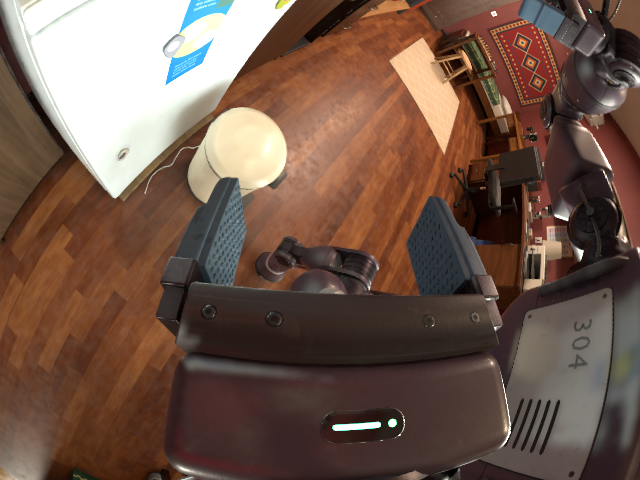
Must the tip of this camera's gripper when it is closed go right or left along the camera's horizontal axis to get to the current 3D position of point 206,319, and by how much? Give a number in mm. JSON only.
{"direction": "left", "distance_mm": 36}

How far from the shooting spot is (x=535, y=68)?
101.43 inches

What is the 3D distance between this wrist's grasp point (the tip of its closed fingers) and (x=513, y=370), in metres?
0.296

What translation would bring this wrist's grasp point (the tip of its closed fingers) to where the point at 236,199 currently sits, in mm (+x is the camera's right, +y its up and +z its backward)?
(-46, 5, 18)

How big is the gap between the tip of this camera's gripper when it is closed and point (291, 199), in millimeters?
1048

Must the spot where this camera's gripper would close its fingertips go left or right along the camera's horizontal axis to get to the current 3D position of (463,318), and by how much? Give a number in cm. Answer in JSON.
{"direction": "right", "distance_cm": 3.7}

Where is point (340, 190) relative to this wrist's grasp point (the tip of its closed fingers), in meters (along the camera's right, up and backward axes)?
(0.105, 0.255, -1.217)

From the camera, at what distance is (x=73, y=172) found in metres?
0.569

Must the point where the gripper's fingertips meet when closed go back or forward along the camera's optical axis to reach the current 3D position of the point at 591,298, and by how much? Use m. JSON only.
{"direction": "forward", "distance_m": 0.022}

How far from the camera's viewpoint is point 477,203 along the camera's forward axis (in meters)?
2.714

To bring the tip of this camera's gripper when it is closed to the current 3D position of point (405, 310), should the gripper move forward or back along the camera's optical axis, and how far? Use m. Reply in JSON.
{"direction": "back", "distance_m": 0.064}

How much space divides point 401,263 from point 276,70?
1.447 metres

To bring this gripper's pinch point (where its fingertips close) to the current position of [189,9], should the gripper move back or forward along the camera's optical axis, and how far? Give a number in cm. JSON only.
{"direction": "forward", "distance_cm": 7.1}

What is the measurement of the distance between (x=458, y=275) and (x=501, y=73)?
5.532m

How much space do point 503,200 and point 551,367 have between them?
3052mm

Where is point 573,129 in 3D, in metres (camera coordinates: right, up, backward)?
(0.515, 0.225, -0.286)

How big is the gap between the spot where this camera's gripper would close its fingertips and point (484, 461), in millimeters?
310

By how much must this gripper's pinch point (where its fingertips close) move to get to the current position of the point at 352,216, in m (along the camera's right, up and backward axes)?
(0.175, 0.118, -1.266)

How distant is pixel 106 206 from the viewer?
66.3 centimetres

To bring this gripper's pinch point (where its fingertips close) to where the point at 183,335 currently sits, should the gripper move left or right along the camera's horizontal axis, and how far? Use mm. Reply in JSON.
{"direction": "left", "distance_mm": 42}
